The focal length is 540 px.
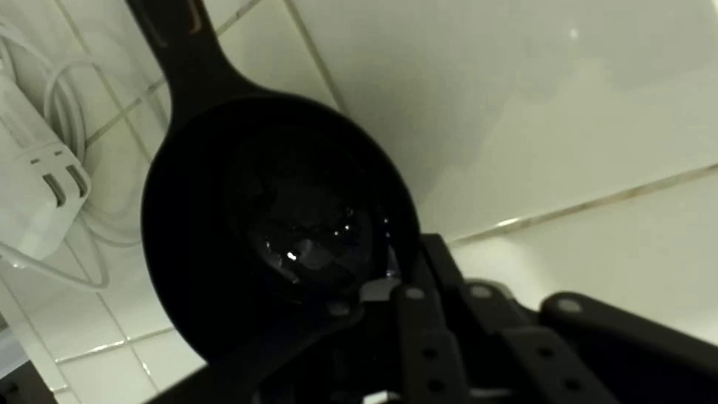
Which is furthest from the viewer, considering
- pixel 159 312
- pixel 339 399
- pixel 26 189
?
pixel 159 312

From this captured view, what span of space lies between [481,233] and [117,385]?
297 millimetres

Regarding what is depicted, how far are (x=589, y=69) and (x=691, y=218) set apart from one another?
5.0cm

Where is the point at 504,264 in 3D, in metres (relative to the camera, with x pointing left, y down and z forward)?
(-0.049, 0.021, 0.187)

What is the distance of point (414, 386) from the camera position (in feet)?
0.29

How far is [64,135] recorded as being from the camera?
0.873 feet

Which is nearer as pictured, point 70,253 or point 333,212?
point 333,212

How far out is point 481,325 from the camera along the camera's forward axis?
0.369 ft

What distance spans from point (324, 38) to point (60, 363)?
0.35 meters

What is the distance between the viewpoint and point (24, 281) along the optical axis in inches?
14.45

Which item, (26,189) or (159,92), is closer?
(159,92)

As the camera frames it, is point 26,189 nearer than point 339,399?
No

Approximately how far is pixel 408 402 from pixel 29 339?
16.45 inches

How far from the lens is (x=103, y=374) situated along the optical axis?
36.7cm

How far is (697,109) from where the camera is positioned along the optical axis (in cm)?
14.5

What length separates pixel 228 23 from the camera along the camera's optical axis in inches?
7.74

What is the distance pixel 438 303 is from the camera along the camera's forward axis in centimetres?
12.1

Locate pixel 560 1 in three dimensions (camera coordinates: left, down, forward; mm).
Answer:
(-53, -53, 148)

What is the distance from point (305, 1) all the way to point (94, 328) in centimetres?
27.3

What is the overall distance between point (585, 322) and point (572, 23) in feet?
0.26

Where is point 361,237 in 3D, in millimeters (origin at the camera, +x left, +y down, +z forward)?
(-1, 12, 189)

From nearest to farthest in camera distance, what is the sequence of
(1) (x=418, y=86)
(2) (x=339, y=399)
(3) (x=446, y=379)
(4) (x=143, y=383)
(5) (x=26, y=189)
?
1. (3) (x=446, y=379)
2. (2) (x=339, y=399)
3. (1) (x=418, y=86)
4. (5) (x=26, y=189)
5. (4) (x=143, y=383)

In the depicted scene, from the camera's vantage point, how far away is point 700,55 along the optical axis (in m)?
0.14
